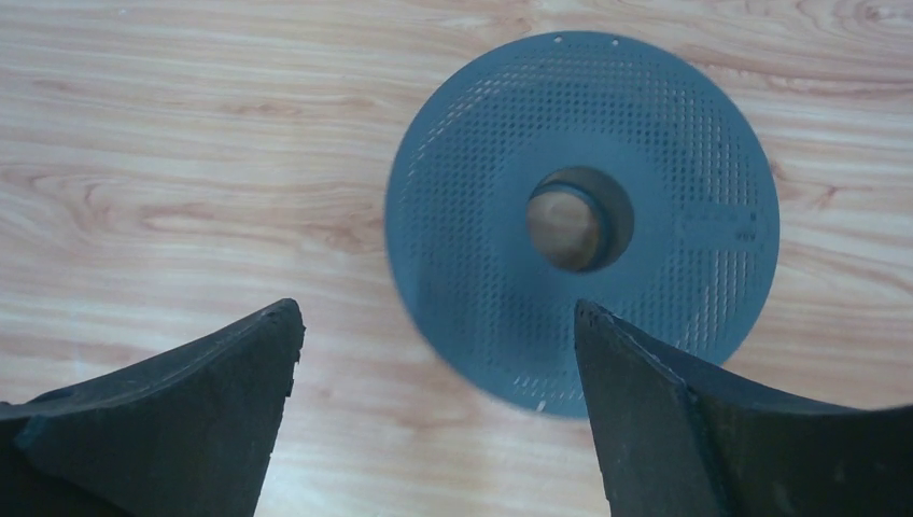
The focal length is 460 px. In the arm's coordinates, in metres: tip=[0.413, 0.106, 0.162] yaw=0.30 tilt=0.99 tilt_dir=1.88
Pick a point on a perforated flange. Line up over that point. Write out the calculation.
Perforated flange: pixel (575, 101)
Going straight down, the gripper lands at: (444, 310)
Error right in the image ≈ 0.068 m
Error up in the image ≈ 0.108 m
Image right, in the arm's axes = (cos(yaw), sin(yaw)) = (cos(0.30), sin(0.30)) = (0.955, 0.296)
Image up, in the arm's axes = (-sin(yaw), cos(yaw)) = (-0.296, 0.955)
Move = error right · image right + error up · image up = 0.068 · (0.955, 0.296) + 0.108 · (-0.296, 0.955) = (0.033, 0.123) m
Target = tip + move = (0.413, 0.106) + (0.033, 0.123) = (0.446, 0.229) m
Distance to move = √(0.033² + 0.123²) = 0.127 m
Lined up before the move (within 0.02 m)? 0.127 ≥ 0.02, so no
